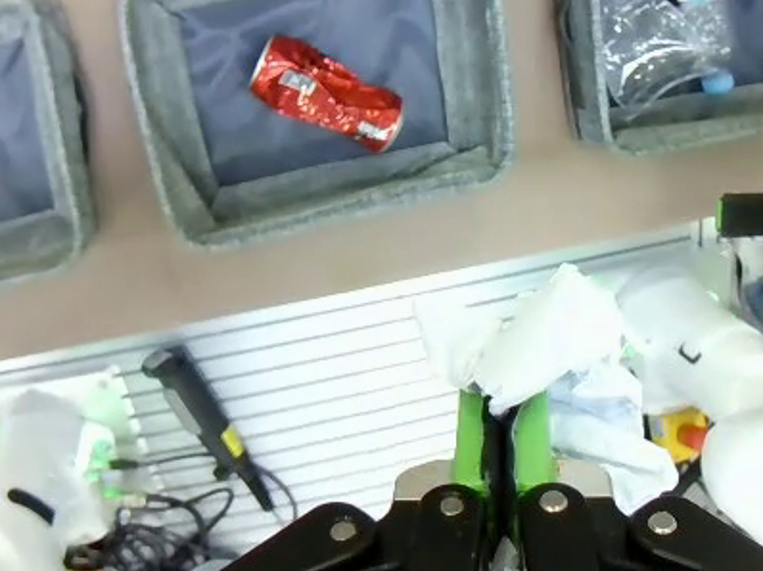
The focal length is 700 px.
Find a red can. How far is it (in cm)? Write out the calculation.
Position in the image: (300, 83)
Edges: (260, 61), (397, 130)
Size in the image = sqrt((397 - 260)^2 + (130 - 61)^2) = 153 px
Actual size ≈ 12.3 cm
Distance = focal length * actual size / size in the image = 700 * 12.3 / 153 = 56.3 cm
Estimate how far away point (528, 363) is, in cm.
12.9
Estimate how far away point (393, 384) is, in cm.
85.1
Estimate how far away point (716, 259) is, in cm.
91.2
